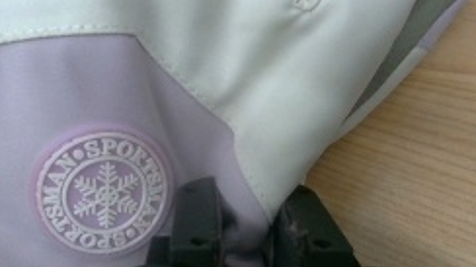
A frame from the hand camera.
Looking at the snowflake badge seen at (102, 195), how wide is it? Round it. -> 1 inch
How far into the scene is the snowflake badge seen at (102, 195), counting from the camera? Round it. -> 3 inches
